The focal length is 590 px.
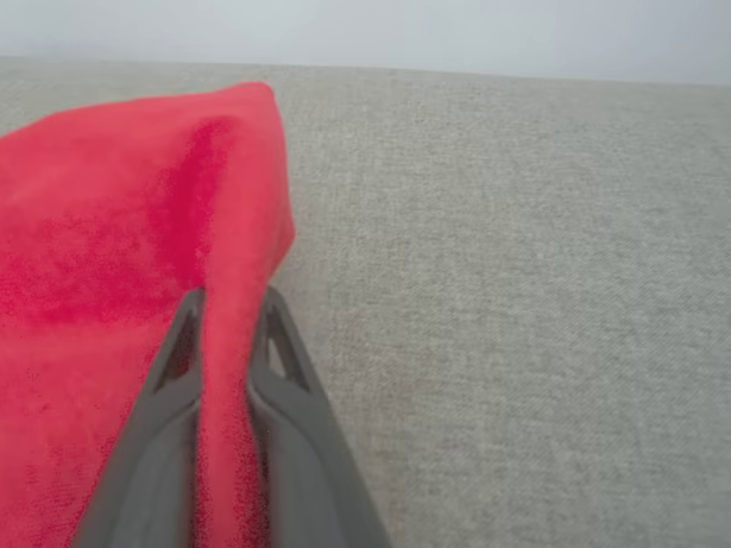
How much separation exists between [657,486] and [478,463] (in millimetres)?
38

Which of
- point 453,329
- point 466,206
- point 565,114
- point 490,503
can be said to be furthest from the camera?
point 565,114

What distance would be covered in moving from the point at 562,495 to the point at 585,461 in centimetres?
1.1

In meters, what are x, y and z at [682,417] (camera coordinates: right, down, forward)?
(0.074, 0.034, 0.151)

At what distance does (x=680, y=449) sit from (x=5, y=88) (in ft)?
0.984

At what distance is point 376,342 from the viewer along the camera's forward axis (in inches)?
6.20

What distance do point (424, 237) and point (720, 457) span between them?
93 mm

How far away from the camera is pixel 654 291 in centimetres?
18.2

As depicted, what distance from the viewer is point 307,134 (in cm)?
23.3

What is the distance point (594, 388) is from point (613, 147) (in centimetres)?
12.2

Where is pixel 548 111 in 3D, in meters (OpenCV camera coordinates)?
(0.076, -0.069, 0.266)

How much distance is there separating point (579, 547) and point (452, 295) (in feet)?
0.232

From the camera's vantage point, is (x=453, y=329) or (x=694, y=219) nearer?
(x=453, y=329)

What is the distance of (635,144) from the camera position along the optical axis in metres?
0.248

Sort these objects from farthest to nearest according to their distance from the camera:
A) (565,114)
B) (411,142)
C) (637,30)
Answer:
(637,30), (565,114), (411,142)

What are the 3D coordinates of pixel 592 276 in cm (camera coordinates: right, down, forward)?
(6.5, 0.1, 18.4)

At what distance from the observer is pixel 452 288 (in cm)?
17.5

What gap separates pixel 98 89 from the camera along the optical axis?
10.31 inches

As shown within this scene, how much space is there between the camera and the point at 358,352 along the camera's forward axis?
15.5 cm

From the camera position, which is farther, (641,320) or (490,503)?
(641,320)

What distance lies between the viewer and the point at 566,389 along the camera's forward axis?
0.154m

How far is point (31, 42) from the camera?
1.380ft
